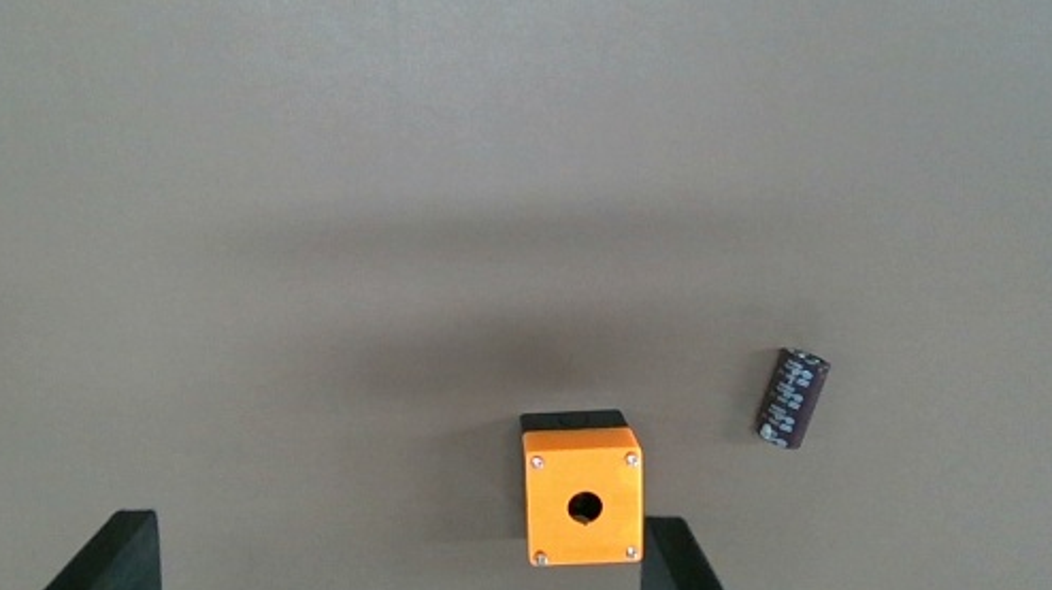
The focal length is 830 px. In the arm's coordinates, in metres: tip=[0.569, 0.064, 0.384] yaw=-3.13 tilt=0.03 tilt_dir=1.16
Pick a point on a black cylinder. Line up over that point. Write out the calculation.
Black cylinder: pixel (793, 399)
Spot straight below the gripper: (449, 242)
Error right in the picture ≈ 0.227 m
Error up in the picture ≈ -0.106 m
Picture right, in the arm's axes = (cos(yaw), sin(yaw)) = (cos(-3.13), sin(-3.13)) = (-1.000, -0.012)
Picture up, in the arm's axes = (-sin(yaw), cos(yaw)) = (0.012, -1.000)
Move = error right * picture right + error up * picture up = 0.227 * (-1.000, -0.012) + (-0.106) * (0.012, -1.000) = (-0.228, 0.103) m
Target = tip + move = (0.569, 0.064) + (-0.228, 0.103) = (0.341, 0.167) m
Distance to move = sqrt((-0.228)^2 + 0.103^2) = 0.250 m
Already lined up (within 0.02 m)? 0.250 >= 0.02, so no
